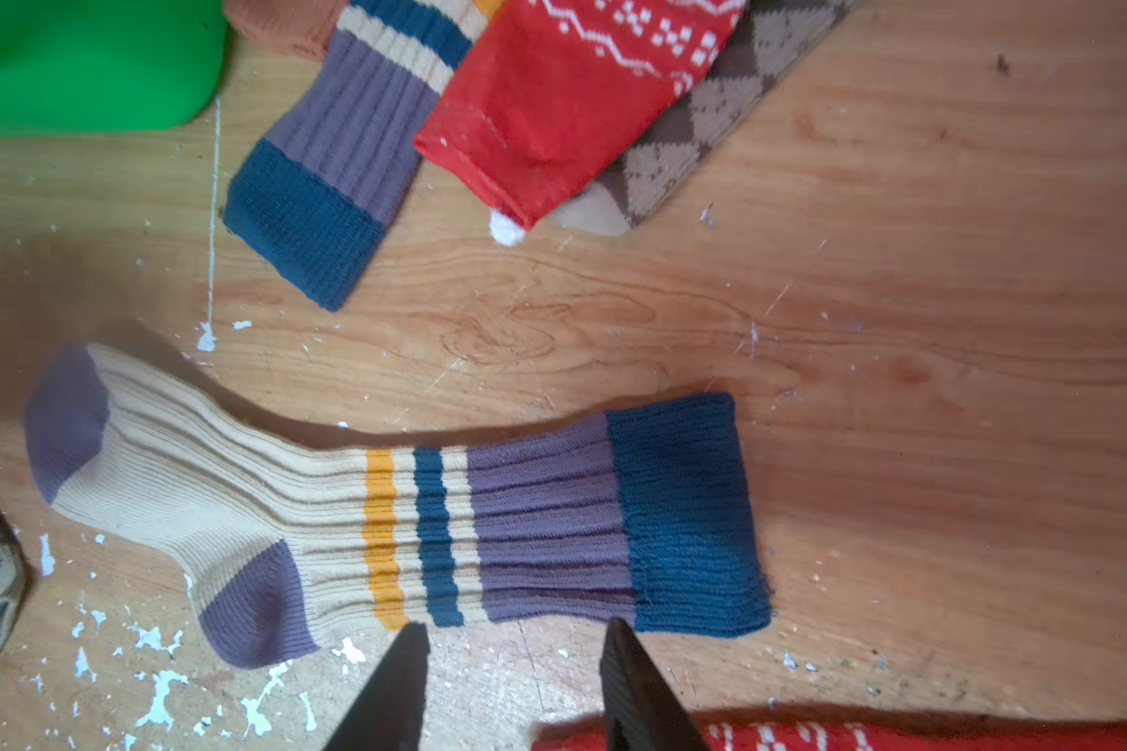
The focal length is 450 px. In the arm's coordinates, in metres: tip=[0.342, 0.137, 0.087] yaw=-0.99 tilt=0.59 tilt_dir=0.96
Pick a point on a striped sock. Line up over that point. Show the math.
Striped sock: at (594, 520)
Going straight down, the gripper lands at: (566, 557)
Gap right in the picture ≈ 0.010 m
Gap up in the picture ≈ 0.013 m
Picture right, in the arm's axes = (cos(yaw), sin(yaw)) = (cos(-0.99), sin(-0.99)) = (0.549, -0.836)
Picture up, in the arm's axes = (-sin(yaw), cos(yaw)) = (0.836, 0.549)
Move = gap right × picture right + gap up × picture up = 0.010 × (0.549, -0.836) + 0.013 × (0.836, 0.549) = (0.016, -0.001) m
Target = tip + move = (0.342, 0.137) + (0.016, -0.001) = (0.358, 0.136) m
Length of the move = √(0.016² + (-0.001)²) = 0.016 m
Lined up before the move (within 0.02 m)? 0.016 < 0.02, so yes
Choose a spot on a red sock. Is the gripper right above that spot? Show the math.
Red sock: at (572, 73)
Going straight down, the gripper lands at: (566, 557)
Gap right in the picture ≈ 0.004 m
Gap up in the picture ≈ 0.161 m
Picture right, in the arm's axes = (cos(yaw), sin(yaw)) = (cos(-0.99), sin(-0.99)) = (0.549, -0.836)
Picture up, in the arm's axes = (-sin(yaw), cos(yaw)) = (0.836, 0.549)
Move = gap right × picture right + gap up × picture up = 0.004 × (0.549, -0.836) + 0.161 × (0.836, 0.549) = (0.137, 0.085) m
Target = tip + move = (0.342, 0.137) + (0.137, 0.085) = (0.479, 0.222) m
Length of the move = √(0.137² + 0.085²) = 0.161 m
Lined up (within 0.02 m)? 0.161 ≥ 0.02, so no
